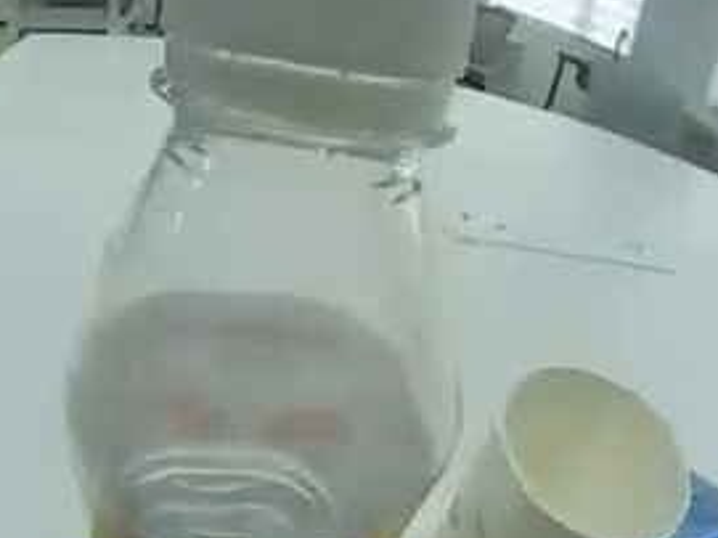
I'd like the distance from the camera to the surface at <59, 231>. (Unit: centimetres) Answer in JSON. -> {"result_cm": 30.0}
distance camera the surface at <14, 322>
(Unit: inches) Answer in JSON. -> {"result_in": 9.0}
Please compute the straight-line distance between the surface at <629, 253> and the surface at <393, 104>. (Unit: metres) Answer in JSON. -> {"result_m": 0.565}
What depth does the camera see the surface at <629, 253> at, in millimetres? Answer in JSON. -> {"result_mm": 538}
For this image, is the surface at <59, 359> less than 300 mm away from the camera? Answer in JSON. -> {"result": true}
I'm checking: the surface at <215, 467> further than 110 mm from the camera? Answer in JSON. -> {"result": false}
